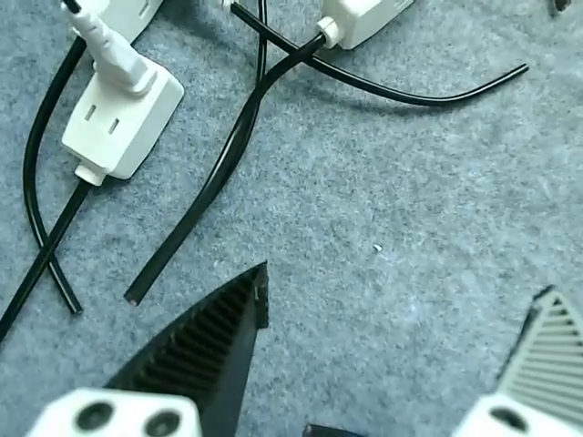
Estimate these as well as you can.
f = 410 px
Q1. Is the white plug near [110, 54] less than 9 inches away from where the picture was taken? Return a boolean.
A1. true

Q2. Tell me which of the spot at pixel [216, 55] and the spot at pixel [138, 395] sits nearer to the lens.
A2. the spot at pixel [138, 395]

Q3. Distance of the spot at pixel [66, 130] from the lens? Report lengths in inches.
A3. approximately 7 inches

